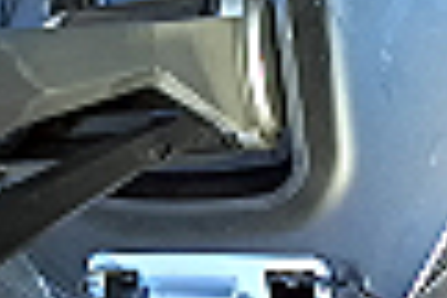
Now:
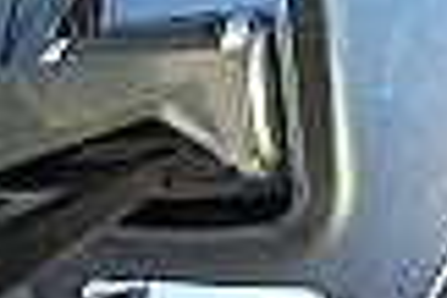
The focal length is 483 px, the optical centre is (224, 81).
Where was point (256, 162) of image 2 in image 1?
[256, 133]
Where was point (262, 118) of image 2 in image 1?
[261, 92]
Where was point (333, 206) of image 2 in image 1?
[333, 175]
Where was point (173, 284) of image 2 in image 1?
[175, 255]
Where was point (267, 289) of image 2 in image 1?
[267, 257]
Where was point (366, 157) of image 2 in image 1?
[366, 125]
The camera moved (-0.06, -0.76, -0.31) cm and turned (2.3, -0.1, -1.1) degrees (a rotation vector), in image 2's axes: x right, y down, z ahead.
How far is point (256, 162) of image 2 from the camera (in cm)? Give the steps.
In image 1: (256, 133)
Lens distortion: small
With the camera's turn undone = (256, 133) rotated by (-2.3, 0.1, 1.1) degrees = (256, 153)
Disparity in y = 153 − 162 = -9 px, too small to triangulate
Estimated depth ≈ 35.0 cm
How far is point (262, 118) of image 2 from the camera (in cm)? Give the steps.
In image 1: (261, 92)
Lens distortion: small
With the camera's turn undone = (261, 92) rotated by (-2.3, 0.1, 1.1) degrees = (262, 112)
Disparity in y = 112 − 118 = -6 px, too small to triangulate
Estimated depth ≈ 34.0 cm
